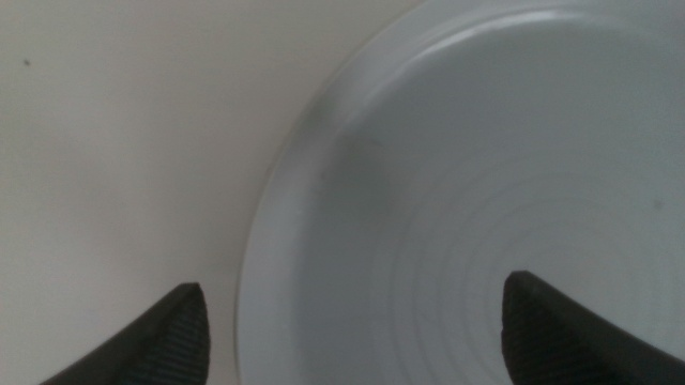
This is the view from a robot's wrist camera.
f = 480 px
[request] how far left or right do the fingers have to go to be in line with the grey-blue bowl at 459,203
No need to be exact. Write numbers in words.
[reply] right by three centimetres
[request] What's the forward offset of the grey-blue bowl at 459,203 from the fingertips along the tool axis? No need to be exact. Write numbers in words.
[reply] four centimetres
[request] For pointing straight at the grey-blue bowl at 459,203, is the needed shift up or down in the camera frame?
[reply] up
